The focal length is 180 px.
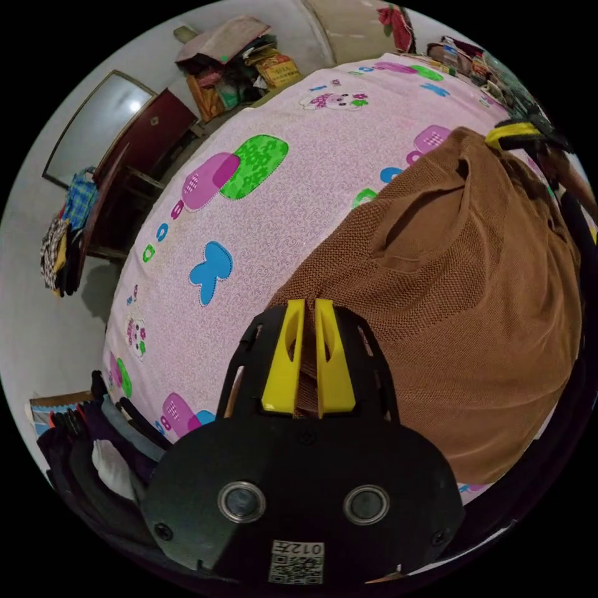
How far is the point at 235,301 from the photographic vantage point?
23.5cm

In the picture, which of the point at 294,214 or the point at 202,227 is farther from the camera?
the point at 202,227

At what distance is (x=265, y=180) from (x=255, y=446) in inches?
11.91

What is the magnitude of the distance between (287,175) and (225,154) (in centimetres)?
18.0

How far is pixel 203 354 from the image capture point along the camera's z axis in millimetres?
251

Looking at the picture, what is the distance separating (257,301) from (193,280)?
0.444 ft

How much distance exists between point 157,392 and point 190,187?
0.465 m

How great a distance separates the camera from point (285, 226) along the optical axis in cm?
21.7

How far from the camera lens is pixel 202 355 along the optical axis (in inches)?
9.91

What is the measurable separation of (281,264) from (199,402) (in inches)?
11.08

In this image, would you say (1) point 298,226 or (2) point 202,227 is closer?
(1) point 298,226

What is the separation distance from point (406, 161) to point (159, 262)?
47.9 centimetres

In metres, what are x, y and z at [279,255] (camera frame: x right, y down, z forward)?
(-0.030, -0.061, 0.218)

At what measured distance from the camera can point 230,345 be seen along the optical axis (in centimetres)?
23.5

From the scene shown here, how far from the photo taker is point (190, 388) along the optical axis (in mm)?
261

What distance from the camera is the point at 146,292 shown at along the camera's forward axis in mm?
308

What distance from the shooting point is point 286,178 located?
219 millimetres

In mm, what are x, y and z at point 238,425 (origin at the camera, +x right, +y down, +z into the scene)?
(-22, 41, 49)

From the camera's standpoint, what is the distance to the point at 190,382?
0.261 meters

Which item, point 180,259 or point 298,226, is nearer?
point 298,226

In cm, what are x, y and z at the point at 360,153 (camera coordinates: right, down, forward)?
(8.3, -21.4, 18.9)
